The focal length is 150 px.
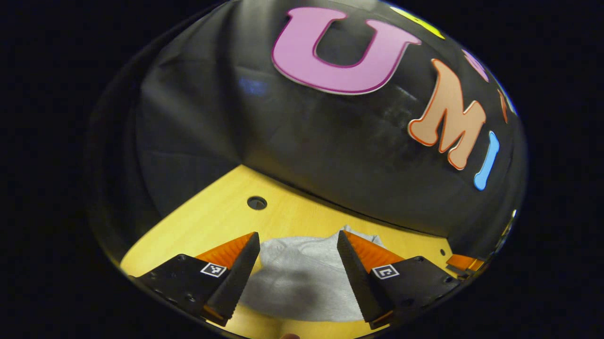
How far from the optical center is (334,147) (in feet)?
1.040

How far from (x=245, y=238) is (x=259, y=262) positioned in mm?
173

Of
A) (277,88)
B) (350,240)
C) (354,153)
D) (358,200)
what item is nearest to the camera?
(350,240)

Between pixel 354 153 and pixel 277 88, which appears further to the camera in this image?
pixel 354 153

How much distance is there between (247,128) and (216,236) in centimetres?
28.4

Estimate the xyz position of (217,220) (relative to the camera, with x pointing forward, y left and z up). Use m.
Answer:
(0.288, 0.191, -0.124)

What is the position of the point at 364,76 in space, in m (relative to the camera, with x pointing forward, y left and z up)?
(0.213, -0.119, 0.207)

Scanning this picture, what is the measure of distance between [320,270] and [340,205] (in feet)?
0.747

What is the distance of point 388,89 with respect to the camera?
219 mm

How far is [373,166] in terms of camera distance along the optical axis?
1.066 ft

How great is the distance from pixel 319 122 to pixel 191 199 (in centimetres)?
37.1

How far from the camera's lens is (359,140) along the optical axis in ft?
0.973

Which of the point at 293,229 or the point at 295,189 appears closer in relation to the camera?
the point at 293,229

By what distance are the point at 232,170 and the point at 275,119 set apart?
0.255 meters

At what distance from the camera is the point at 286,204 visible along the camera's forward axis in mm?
413

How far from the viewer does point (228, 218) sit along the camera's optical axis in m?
0.306

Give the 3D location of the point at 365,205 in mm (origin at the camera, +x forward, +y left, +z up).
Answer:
(389, -181, -105)

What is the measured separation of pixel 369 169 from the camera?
33.1 centimetres

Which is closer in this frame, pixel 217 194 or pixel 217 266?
pixel 217 266

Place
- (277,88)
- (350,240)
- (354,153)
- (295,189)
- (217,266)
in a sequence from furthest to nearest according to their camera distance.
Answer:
(295,189)
(354,153)
(277,88)
(350,240)
(217,266)

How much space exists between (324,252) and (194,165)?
0.450 m

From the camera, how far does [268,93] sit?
270mm

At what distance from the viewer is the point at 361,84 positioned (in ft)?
0.739
